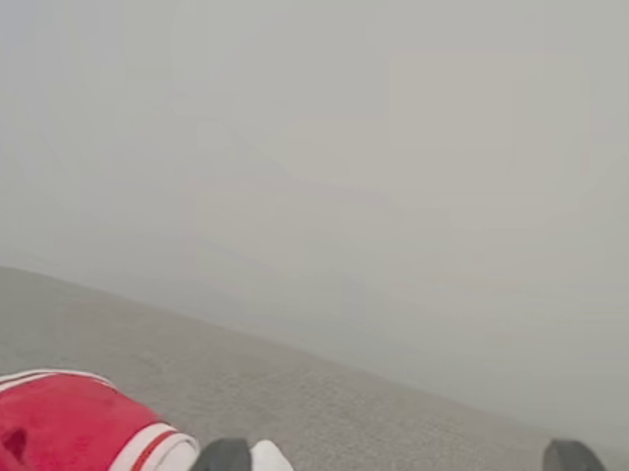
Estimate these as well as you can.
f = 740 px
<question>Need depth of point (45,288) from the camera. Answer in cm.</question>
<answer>about 57.5 centimetres</answer>
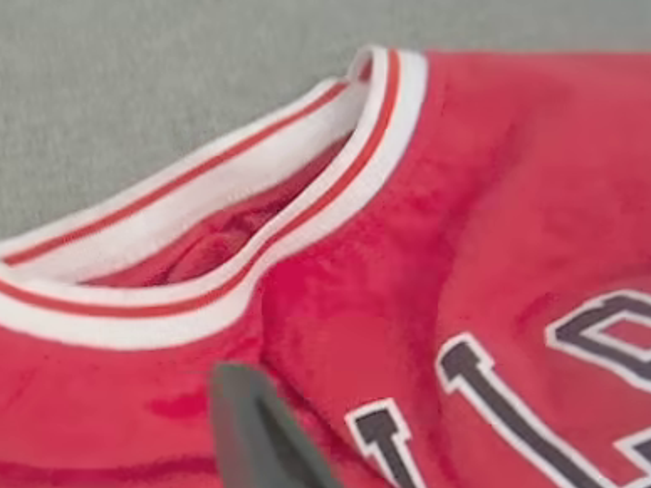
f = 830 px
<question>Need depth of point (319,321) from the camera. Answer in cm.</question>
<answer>about 24.0 centimetres</answer>
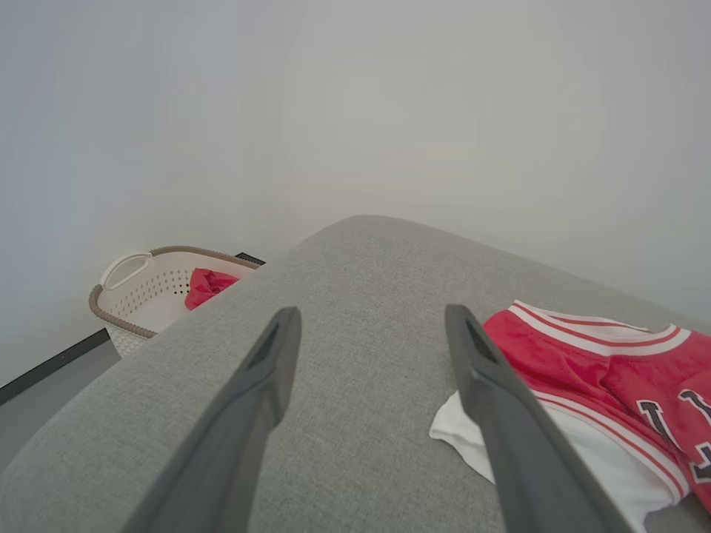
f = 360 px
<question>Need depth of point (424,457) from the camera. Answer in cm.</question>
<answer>about 22.2 centimetres</answer>
